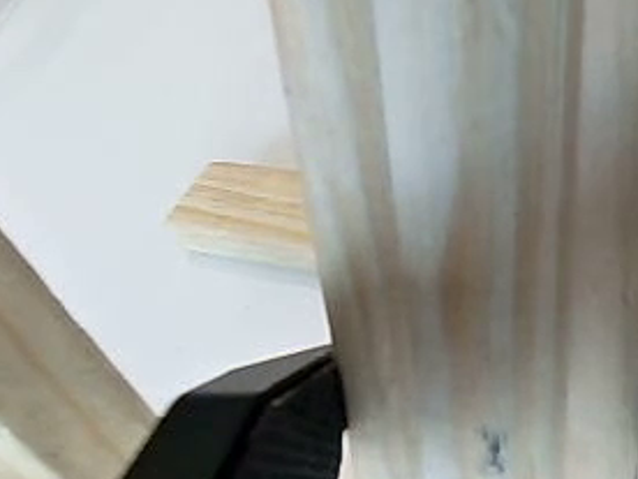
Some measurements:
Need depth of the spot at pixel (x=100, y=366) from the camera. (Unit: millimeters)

about 109 millimeters

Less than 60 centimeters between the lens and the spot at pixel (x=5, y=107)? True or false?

true

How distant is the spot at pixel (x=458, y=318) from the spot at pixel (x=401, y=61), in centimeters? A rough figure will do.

about 3 centimeters

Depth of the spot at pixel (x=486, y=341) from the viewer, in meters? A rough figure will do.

about 0.08 meters

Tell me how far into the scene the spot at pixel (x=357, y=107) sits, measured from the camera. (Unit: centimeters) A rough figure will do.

about 7 centimeters

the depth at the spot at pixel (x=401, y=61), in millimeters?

about 64 millimeters

